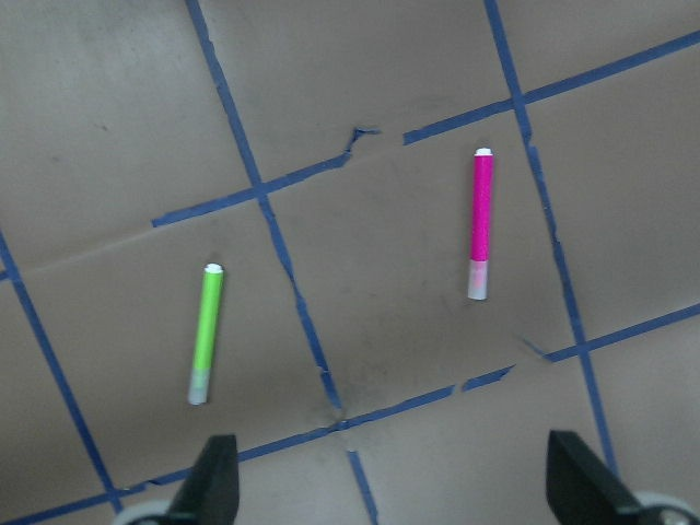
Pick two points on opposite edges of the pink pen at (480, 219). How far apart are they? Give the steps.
True span ≈ 13.4 cm
Edge pixels: (476, 299), (484, 148)
Span in the image = √((484 - 476)² + (299 - 148)²) = 151 px
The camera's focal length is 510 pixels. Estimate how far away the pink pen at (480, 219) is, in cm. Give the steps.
Depth = focal length · true span / span in the image = 510 · 13.4 / 151 = 45.3 cm
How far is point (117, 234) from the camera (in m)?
0.456
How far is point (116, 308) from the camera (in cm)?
46.7
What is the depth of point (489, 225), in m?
0.452
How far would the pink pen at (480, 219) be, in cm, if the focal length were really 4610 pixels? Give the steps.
Depth = focal length · true span / span in the image = 4610 · 13.4 / 151 = 409.1 cm
